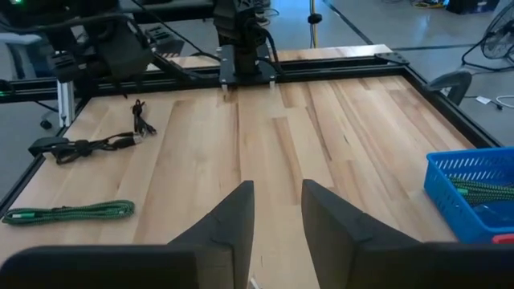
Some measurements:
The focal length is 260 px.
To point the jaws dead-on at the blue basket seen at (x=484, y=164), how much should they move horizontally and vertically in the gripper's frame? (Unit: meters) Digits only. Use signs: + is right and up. (0.300, -0.090)
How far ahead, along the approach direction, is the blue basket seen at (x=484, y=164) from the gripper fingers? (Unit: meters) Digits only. 0.224
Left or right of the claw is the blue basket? right
